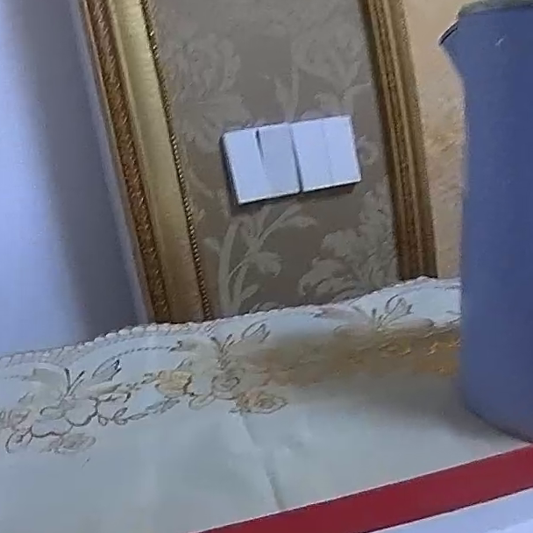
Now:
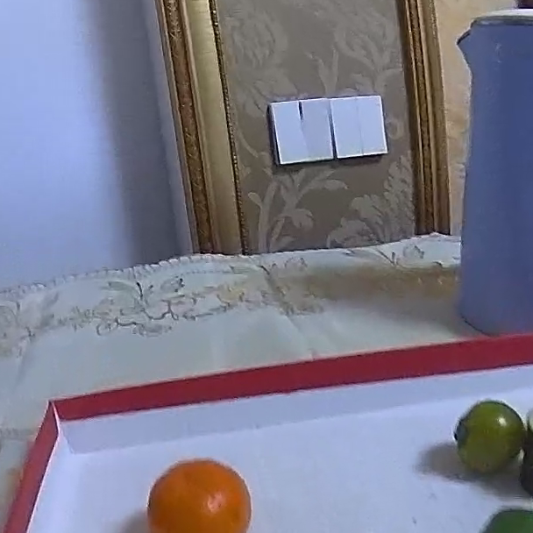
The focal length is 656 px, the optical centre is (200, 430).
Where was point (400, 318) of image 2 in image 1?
[386, 410]
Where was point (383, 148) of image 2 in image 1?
[356, 176]
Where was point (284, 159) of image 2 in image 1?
[243, 196]
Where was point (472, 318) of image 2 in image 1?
[479, 403]
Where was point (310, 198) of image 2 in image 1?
[276, 239]
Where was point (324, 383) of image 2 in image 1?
out of view
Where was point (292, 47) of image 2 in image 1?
[244, 68]
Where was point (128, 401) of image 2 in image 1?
out of view
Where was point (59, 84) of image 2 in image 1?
out of view
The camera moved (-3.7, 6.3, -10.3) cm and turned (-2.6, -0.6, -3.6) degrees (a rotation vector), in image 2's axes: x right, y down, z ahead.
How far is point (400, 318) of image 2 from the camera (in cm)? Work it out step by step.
Match in image 1: (386, 410)
Lens distortion: too large to triangulate
Estimated depth ≈ 46.8 cm
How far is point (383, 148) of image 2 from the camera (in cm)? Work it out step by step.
Match in image 1: (356, 176)
Lens distortion: too large to triangulate
Estimated depth ≈ 86.6 cm
